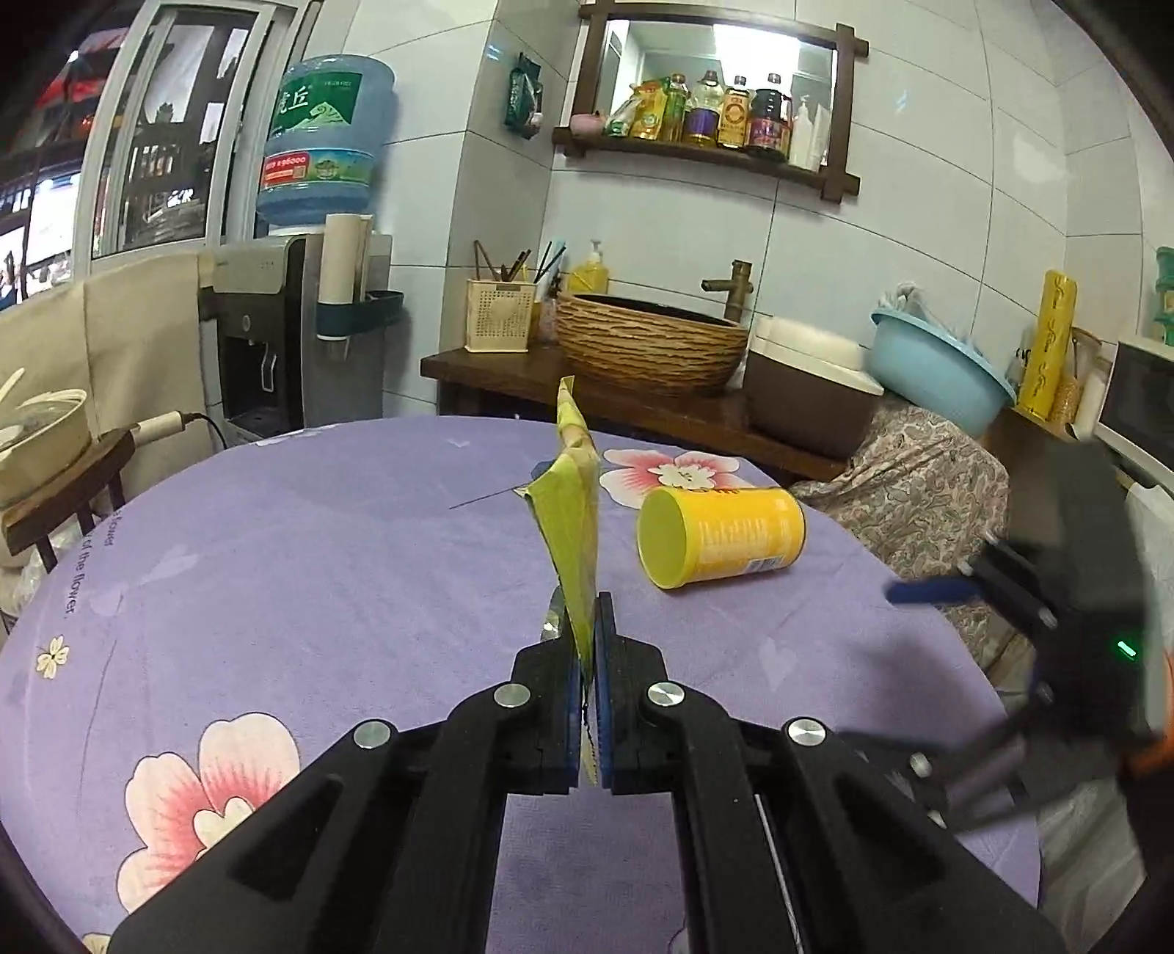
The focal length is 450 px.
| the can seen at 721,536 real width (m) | 0.062 |
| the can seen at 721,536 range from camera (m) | 0.290 |
